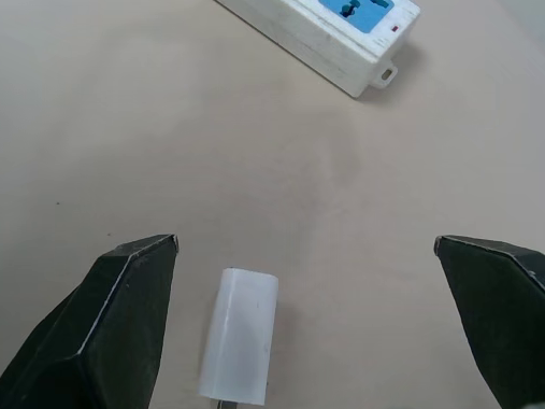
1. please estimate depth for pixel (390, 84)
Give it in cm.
28.3 cm
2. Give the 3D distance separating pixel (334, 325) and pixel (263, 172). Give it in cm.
8.9 cm
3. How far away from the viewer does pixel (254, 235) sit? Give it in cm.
21.5 cm
